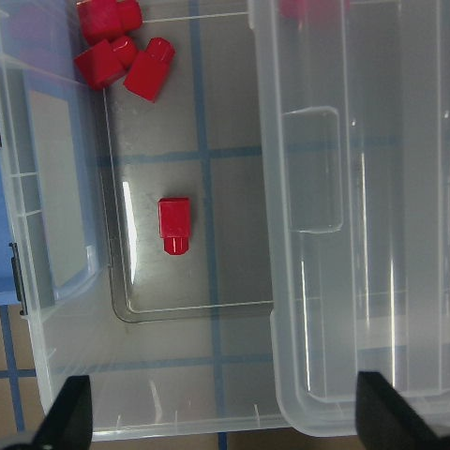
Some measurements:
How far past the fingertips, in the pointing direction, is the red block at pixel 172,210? 276 millimetres
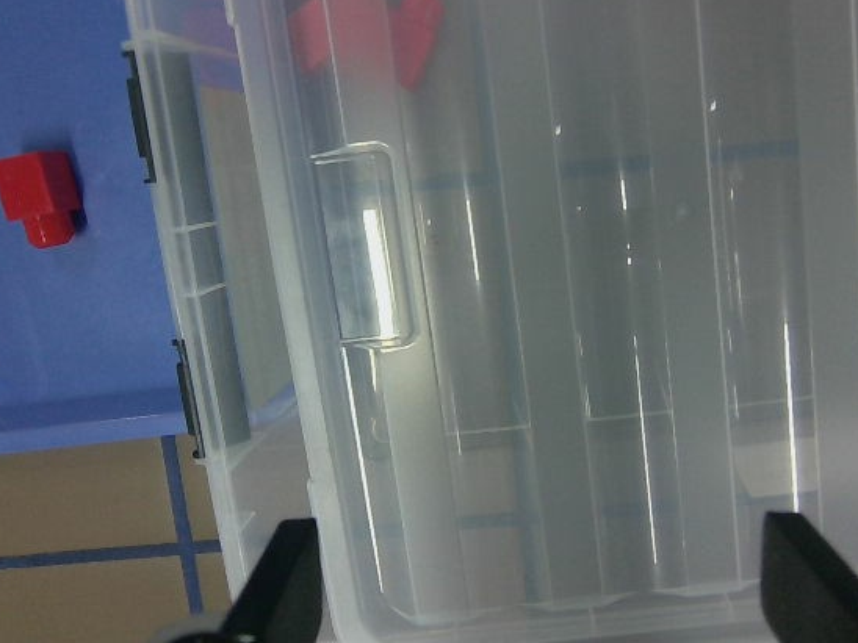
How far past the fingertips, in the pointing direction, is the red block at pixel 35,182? 283 millimetres
